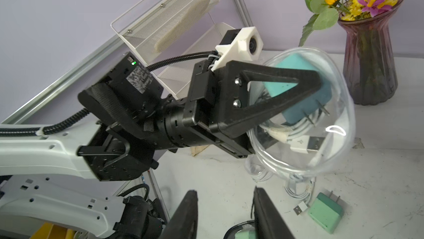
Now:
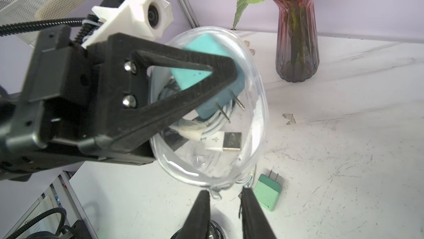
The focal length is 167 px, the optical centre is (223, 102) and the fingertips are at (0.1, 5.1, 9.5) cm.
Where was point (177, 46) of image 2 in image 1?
[270, 65]
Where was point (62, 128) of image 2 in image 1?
[202, 117]
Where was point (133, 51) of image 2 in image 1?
[240, 71]
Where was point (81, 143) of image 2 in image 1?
[210, 126]
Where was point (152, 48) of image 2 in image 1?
[252, 68]
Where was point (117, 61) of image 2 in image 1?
[231, 78]
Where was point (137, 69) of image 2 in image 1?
[242, 83]
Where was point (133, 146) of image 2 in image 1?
[237, 134]
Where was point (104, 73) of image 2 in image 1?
[223, 86]
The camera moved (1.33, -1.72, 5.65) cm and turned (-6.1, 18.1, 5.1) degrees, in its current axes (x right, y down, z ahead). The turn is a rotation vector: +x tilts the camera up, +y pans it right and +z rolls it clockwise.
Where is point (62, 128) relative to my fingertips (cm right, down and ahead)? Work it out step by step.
Same point in image 1: (202, 117)
Lens distortion: small
Corrected for the turn = (202, 117) rotated by (6.1, -18.1, -5.1) degrees = (145, 104)
Parallax in x = 145 - 62 = 83 px
Pixels from centre = 145 - 223 = -78 px
Depth = (focal length * move right - pixels from centre * move ahead) / parallax = (167 * 1.33 - (-78) * 5.65) / 83 = (222.11 - (-440.7)) / 83 = 662.81 / 83 = 8.0 cm
Right of the camera = (x - centre x) * depth / focal length = (62 - 223) * 8.0 / 167 = -7.7 cm
Down from the camera = (y - centre y) * depth / focal length = (128 - 102) * 8.0 / 167 = 1.2 cm
From the fingertips = (right, down, depth) - fingertips = (-7.7, 1.2, 8.0) - (0.1, 5.1, 9.5) = (-7.8, -3.9, -1.5) cm
Would the fingertips close on that exact spot? no
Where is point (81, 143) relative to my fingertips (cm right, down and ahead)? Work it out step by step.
Same point in image 1: (210, 126)
Lens distortion: small
Corrected for the turn = (210, 126) rotated by (6.1, -18.1, -5.1) degrees = (156, 113)
Parallax in x = 156 - 81 = 75 px
Pixels from centre = 156 - 223 = -67 px
Depth = (focal length * move right - pixels from centre * move ahead) / parallax = (167 * 1.33 - (-67) * 5.65) / 75 = (222.11 - (-378.55)) / 75 = 600.66 / 75 = 8.0 cm
Right of the camera ~ -6.8 cm
Down from the camera ~ 1.8 cm
From the fingertips = (right, down, depth) - fingertips = (-6.8, 1.8, 8.0) - (0.1, 5.1, 9.5) = (-6.9, -3.3, -1.5) cm
Would the fingertips close on that exact spot? no
